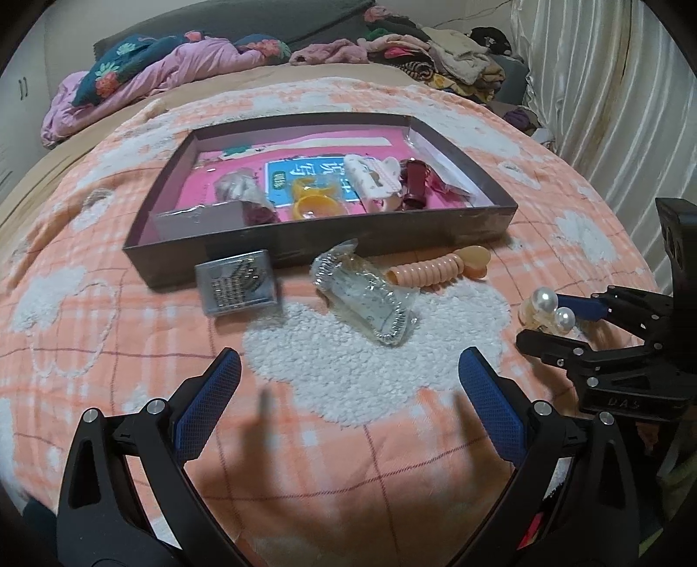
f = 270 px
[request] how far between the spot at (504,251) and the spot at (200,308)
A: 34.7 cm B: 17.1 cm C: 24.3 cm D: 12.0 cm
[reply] C: 24.3 cm
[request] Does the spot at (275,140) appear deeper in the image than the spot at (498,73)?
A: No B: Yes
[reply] A: No
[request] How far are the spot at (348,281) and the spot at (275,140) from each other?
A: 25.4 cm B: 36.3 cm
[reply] A: 25.4 cm
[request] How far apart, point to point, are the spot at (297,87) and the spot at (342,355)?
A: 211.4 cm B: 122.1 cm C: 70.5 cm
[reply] C: 70.5 cm
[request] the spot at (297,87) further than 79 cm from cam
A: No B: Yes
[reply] A: No
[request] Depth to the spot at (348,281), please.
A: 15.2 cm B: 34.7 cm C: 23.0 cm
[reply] A: 15.2 cm
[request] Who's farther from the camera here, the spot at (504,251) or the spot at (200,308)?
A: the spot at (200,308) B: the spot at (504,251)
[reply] B: the spot at (504,251)
